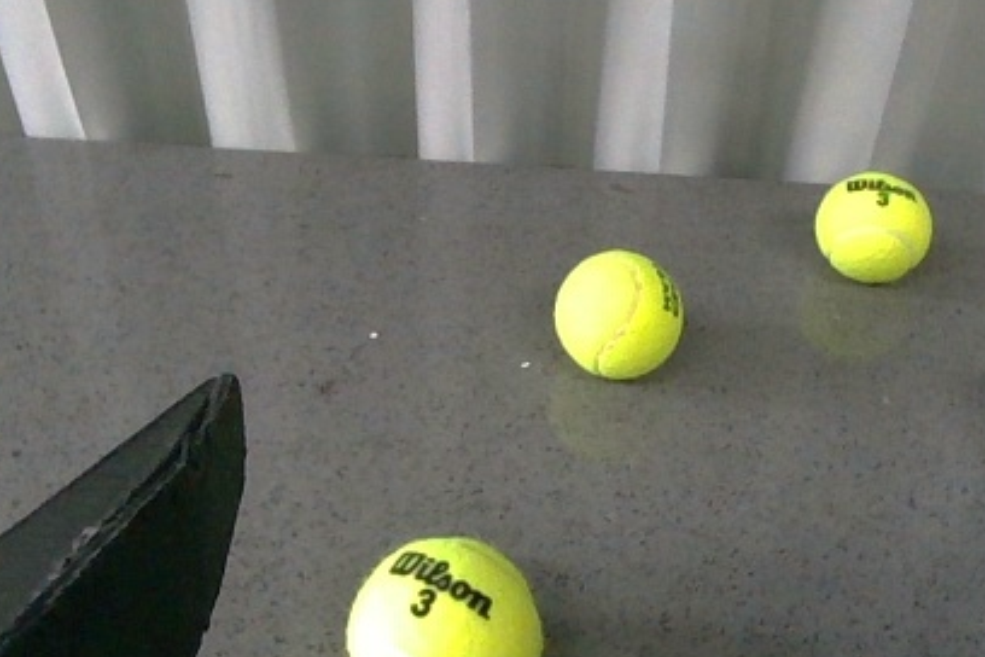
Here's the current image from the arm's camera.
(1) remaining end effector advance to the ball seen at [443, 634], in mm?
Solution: 125 millimetres
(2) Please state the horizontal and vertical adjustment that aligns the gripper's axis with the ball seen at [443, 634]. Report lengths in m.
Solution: Left by 0.041 metres; down by 0.205 metres
